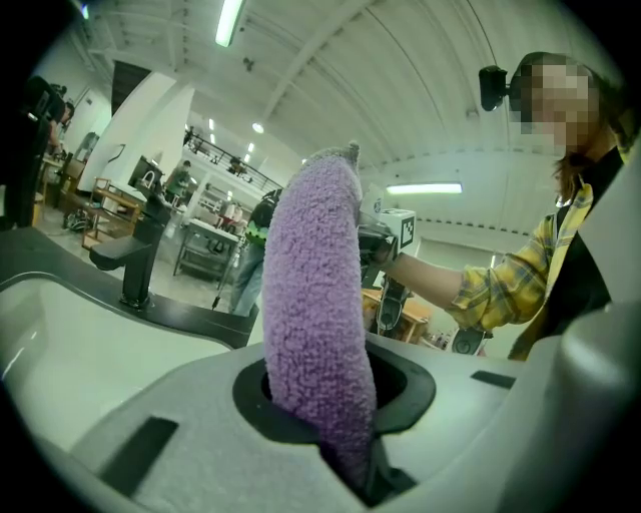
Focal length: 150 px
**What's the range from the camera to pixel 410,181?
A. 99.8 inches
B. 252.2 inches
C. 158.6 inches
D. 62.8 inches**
A

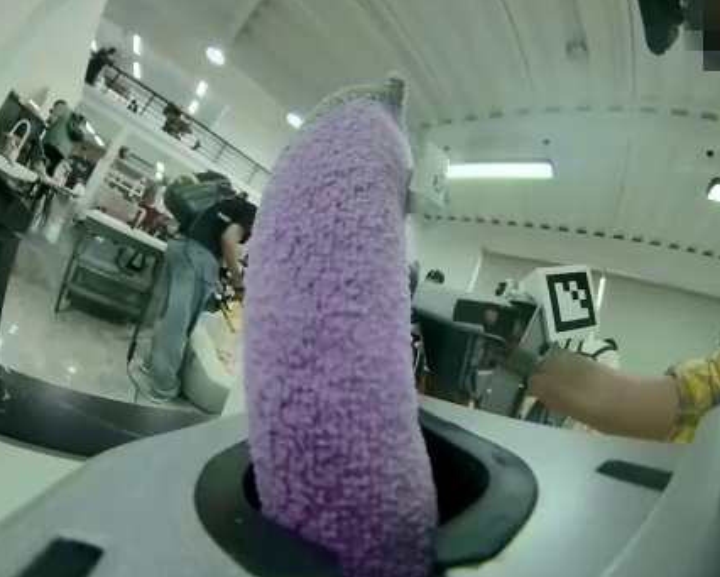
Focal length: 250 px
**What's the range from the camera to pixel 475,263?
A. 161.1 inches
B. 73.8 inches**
A

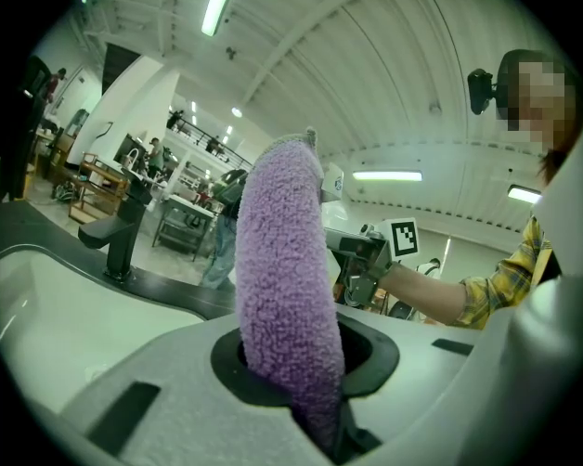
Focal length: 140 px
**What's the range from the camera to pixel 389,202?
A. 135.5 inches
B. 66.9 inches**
A

